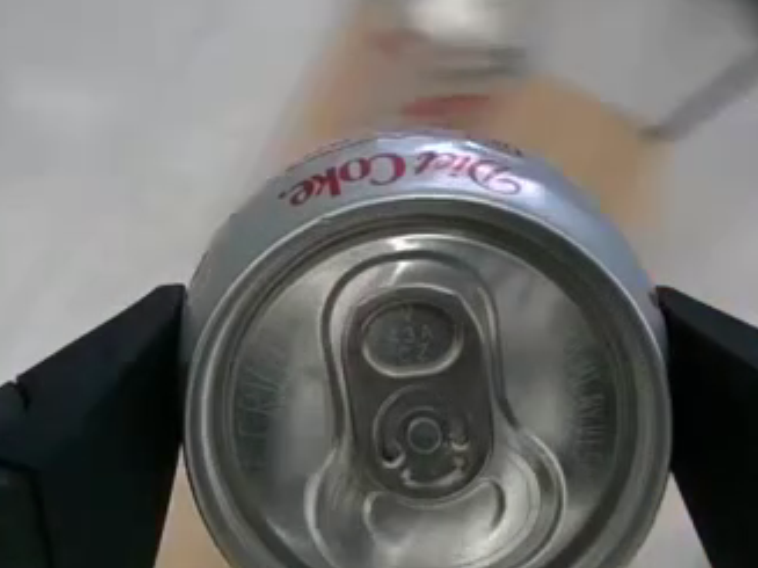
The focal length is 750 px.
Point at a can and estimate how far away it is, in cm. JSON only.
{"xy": [425, 332], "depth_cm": 8.8}
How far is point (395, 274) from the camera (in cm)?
8.8
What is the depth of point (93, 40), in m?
0.451
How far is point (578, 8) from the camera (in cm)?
56.4
